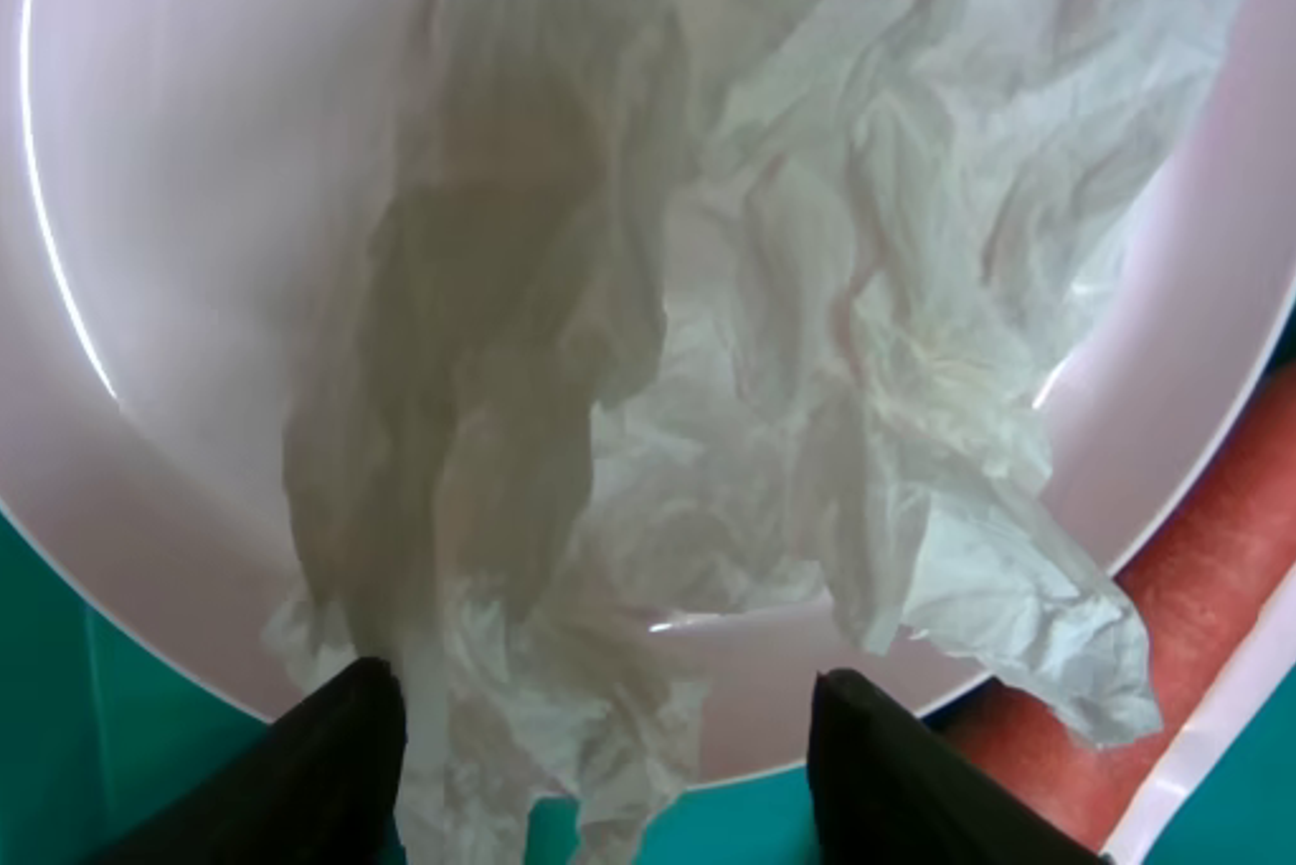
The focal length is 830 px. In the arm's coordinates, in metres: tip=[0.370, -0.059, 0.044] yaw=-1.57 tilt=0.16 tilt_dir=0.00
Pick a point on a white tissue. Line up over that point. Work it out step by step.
White tissue: at (721, 280)
Going straight down, the gripper lands at: (603, 590)
Error right in the image ≈ 0.015 m
Error up in the image ≈ 0.044 m
Image right, in the arm's axes = (cos(yaw), sin(yaw)) = (cos(-1.57), sin(-1.57)) = (0.001, -1.000)
Image up, in the arm's axes = (-sin(yaw), cos(yaw)) = (1.000, 0.001)
Move = error right × image right + error up × image up = 0.015 × (0.001, -1.000) + 0.044 × (1.000, 0.001) = (0.044, -0.015) m
Target = tip + move = (0.370, -0.059) + (0.044, -0.015) = (0.414, -0.074) m
Length of the move = √(0.044² + (-0.015)²) = 0.046 m
Lined up before moving (within 0.02 m)? 0.046 ≥ 0.02, so no
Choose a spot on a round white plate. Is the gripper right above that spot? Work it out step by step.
Round white plate: at (102, 107)
Going straight down, the gripper lands at: (603, 590)
Error right in the image ≈ -0.072 m
Error up in the image ≈ 0.066 m
Image right, in the arm's axes = (cos(yaw), sin(yaw)) = (cos(-1.57), sin(-1.57)) = (0.001, -1.000)
Image up, in the arm's axes = (-sin(yaw), cos(yaw)) = (1.000, 0.001)
Move = error right × image right + error up × image up = -0.072 × (0.001, -1.000) + 0.066 × (1.000, 0.001) = (0.066, 0.072) m
Target = tip + move = (0.370, -0.059) + (0.066, 0.072) = (0.436, 0.013) m
Length of the move = √(0.066² + 0.072²) = 0.098 m
Lined up (within 0.02 m)? 0.098 ≥ 0.02, so no
